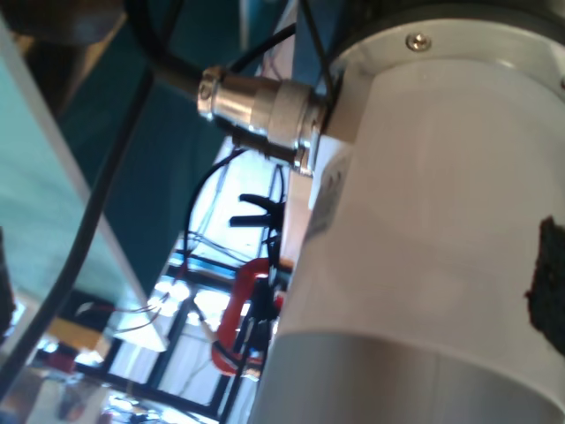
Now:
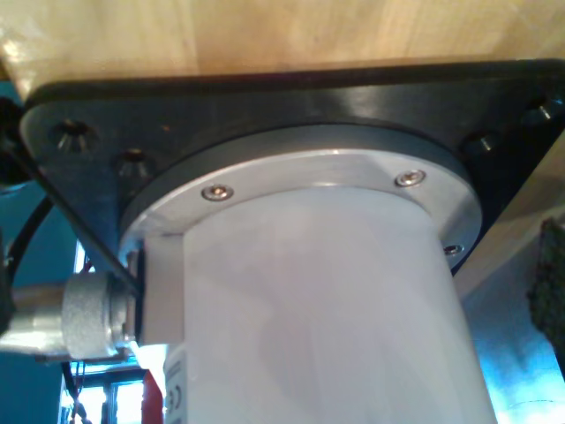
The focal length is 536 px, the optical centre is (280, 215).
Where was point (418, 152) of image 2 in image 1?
out of view
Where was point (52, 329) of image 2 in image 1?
[263, 111]
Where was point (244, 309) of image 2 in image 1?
[405, 138]
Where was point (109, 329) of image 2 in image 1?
[300, 126]
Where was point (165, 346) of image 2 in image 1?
[333, 152]
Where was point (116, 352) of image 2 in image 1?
[297, 147]
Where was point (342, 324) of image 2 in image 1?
[478, 170]
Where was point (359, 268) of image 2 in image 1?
[507, 134]
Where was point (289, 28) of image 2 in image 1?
out of view
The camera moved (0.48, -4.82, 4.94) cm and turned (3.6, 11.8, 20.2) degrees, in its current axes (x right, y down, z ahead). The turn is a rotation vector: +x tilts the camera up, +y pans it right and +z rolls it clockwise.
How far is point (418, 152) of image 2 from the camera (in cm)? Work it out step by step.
In image 1: out of view, so can't triangulate
Depth ≈ 14.8 cm
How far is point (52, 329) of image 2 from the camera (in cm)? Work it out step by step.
In image 1: (263, 111)
Lens distortion: small
With the camera's turn undone = (263, 111) rotated by (-3.6, -11.8, -20.2) degrees = (123, 174)
Shift in y = 174 − 329 = -155 px
Pixels from centre = 174 − 215 = -41 px
Depth = (focal length × move down − pixels from centre × move ahead) ÷ shift = (536 × (-4.82) − (-41) × 4.94) ÷ (-155) = (-2583.52 − (-202.54)) ÷ (-155) = -2380.98 ÷ (-155) = 15.4 cm
